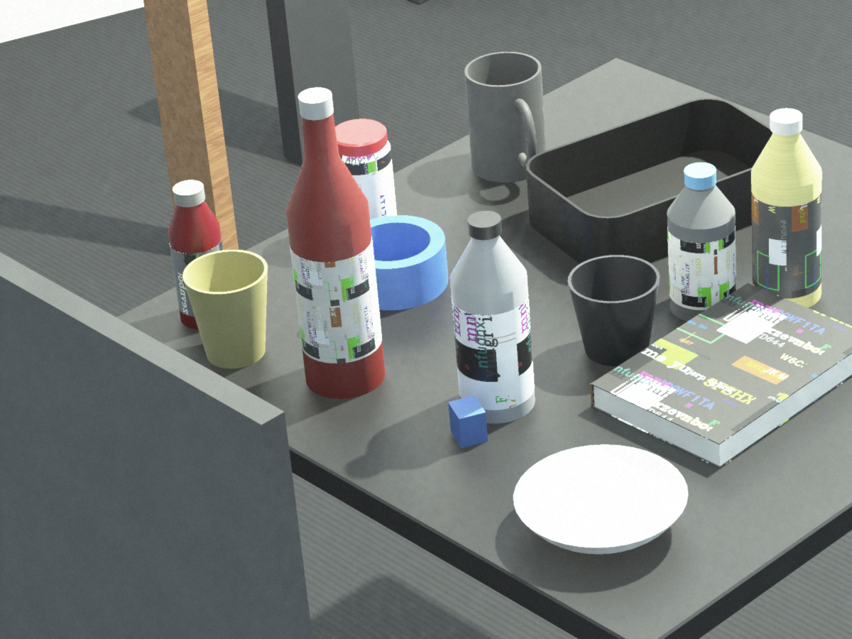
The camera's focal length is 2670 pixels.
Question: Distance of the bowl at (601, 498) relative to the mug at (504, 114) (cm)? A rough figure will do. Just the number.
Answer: 59

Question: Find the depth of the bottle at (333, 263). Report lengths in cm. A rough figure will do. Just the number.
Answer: 244

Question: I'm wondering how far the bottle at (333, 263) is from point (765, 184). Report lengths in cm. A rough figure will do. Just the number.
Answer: 42

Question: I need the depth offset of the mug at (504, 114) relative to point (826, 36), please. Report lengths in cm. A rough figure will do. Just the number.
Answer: -183

